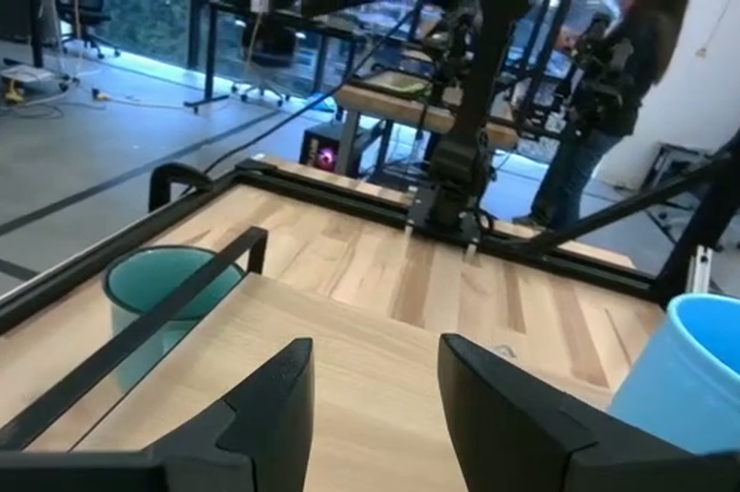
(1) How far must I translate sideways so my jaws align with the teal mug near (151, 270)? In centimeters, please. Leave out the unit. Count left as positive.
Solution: 16.4
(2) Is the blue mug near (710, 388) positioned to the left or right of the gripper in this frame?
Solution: right
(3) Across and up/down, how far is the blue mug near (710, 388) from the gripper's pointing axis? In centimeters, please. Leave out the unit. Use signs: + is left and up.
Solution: (-11.1, -3.1)
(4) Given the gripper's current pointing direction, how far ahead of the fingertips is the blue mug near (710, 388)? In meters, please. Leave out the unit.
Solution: 0.035
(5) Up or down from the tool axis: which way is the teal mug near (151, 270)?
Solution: down
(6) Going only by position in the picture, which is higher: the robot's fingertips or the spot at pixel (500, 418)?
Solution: the robot's fingertips
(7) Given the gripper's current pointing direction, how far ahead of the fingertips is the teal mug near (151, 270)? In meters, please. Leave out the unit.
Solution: 0.292
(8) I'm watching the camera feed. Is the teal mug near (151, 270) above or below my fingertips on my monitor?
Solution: above
